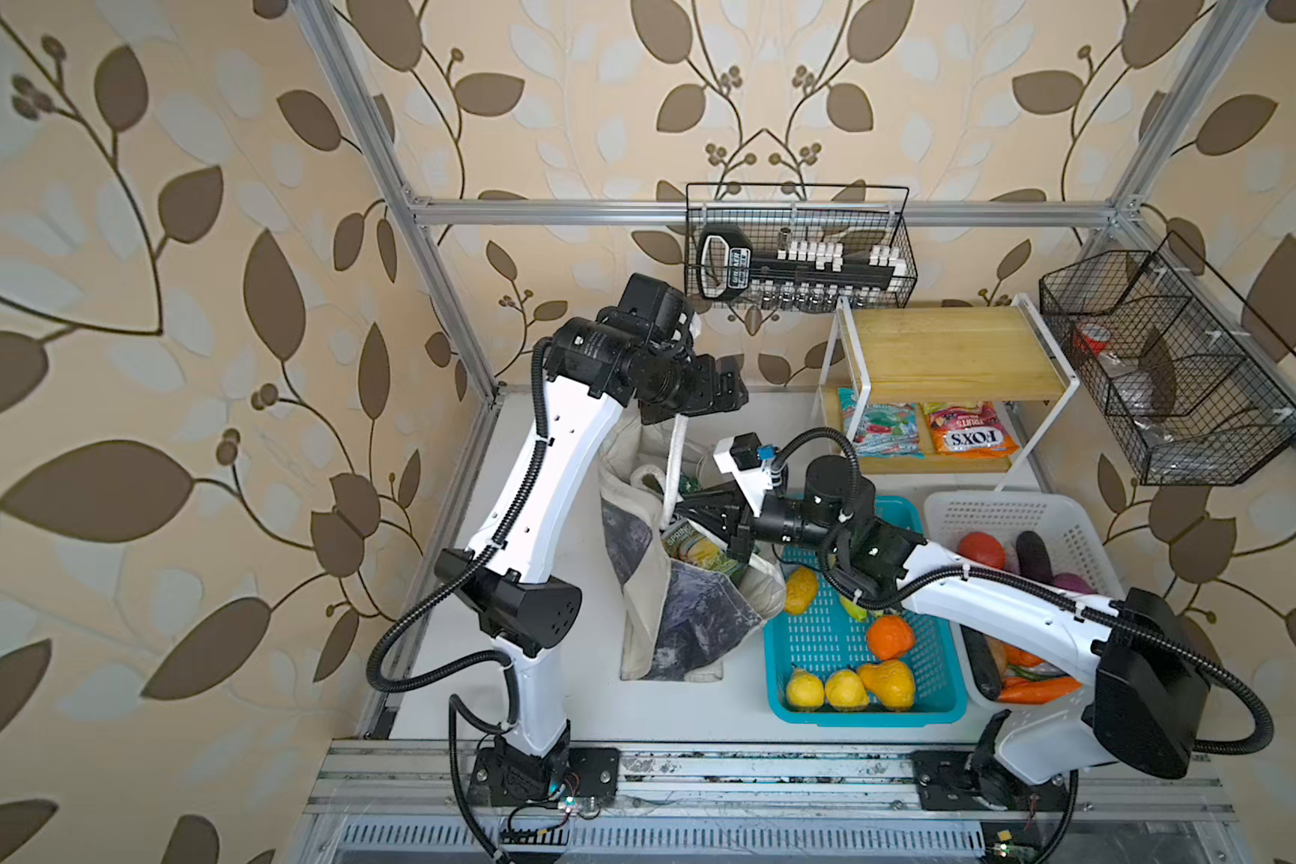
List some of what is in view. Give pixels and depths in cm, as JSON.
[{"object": "red Fox's candy bag", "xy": [958, 428], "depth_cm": 91.4}, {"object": "orange fruit", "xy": [891, 638], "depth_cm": 82.1}, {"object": "yellow pear", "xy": [893, 682], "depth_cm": 78.1}, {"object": "white wire shelf rack", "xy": [912, 384], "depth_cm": 77.6}, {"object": "black tool set in basket", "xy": [802, 276], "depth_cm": 85.2}, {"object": "red tomato", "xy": [981, 543], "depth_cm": 93.6}]
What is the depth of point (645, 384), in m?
0.54
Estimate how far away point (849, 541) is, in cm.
57.7
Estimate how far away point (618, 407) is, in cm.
51.5
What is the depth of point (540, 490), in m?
0.47
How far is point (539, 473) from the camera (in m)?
0.48
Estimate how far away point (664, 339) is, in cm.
57.6
